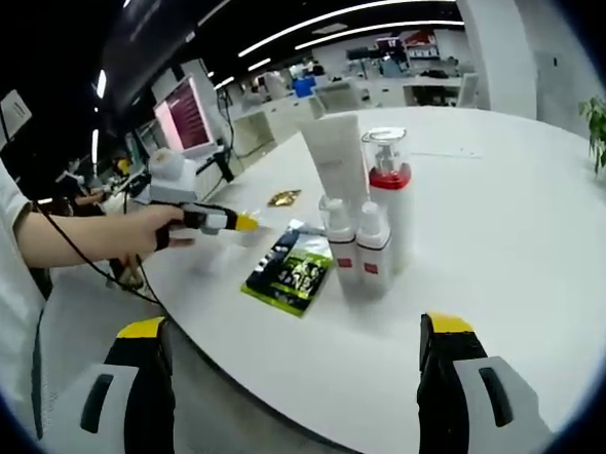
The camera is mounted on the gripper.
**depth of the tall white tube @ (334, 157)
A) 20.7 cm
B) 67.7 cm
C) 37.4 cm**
A

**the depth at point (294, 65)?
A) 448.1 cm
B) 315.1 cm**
A

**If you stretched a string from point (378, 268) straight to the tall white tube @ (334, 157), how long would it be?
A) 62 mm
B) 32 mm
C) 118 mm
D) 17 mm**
C

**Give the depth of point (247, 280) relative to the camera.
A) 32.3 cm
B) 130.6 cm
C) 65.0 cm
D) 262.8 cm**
A

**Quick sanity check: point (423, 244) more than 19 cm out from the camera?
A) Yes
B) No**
A

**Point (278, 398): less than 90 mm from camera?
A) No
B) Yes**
A

